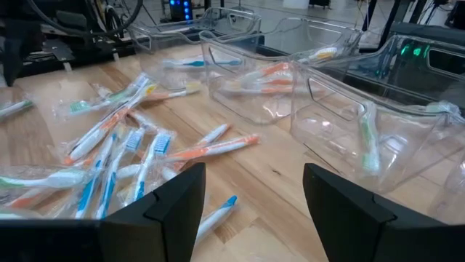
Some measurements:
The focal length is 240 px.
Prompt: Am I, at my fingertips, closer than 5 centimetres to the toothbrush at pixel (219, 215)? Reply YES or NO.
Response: NO.

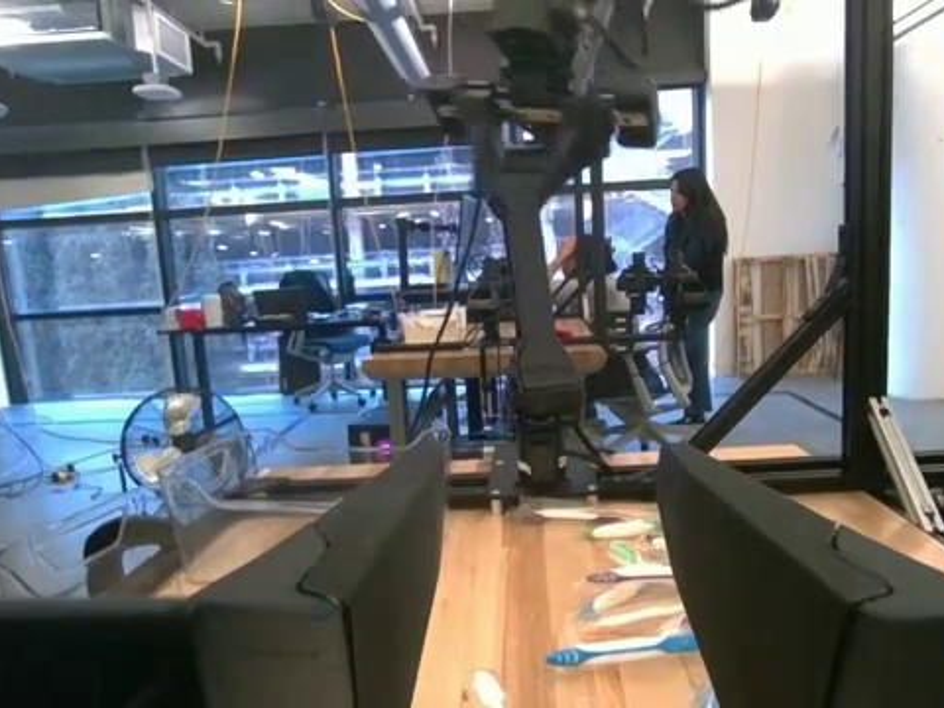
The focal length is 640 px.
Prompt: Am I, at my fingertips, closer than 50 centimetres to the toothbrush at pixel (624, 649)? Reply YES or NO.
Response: YES.

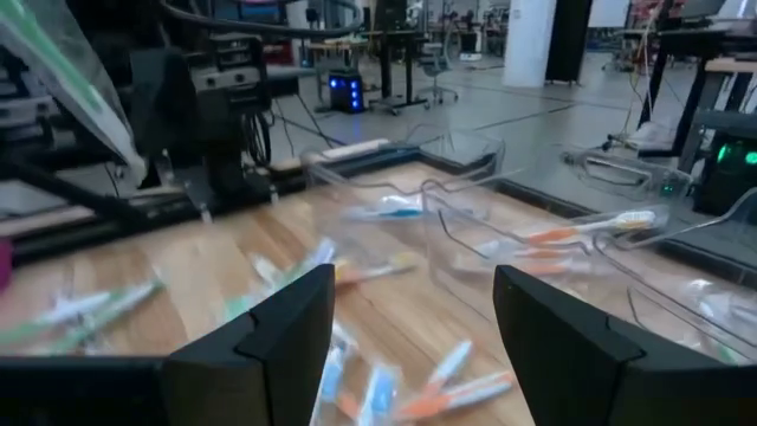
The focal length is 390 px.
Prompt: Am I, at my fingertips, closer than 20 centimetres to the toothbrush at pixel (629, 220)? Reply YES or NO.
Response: NO.

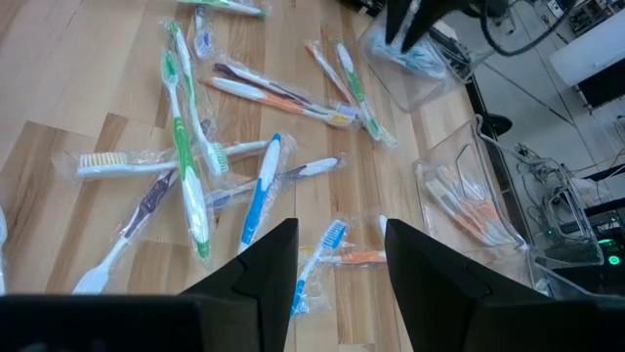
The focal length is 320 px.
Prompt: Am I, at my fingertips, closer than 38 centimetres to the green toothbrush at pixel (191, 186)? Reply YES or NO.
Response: YES.

